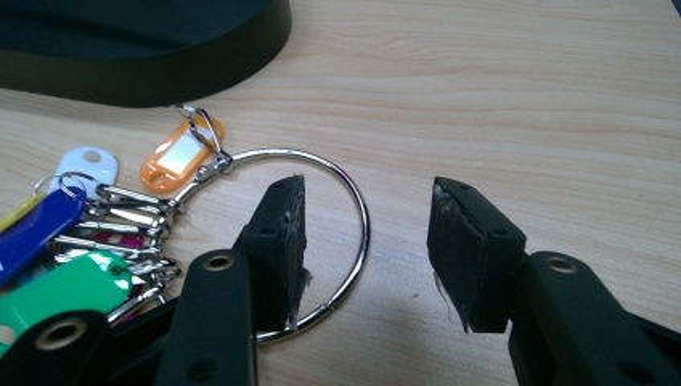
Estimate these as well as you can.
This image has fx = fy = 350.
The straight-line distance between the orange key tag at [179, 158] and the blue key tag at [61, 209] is 50 millimeters.
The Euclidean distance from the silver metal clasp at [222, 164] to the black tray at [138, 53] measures 116 millimeters.
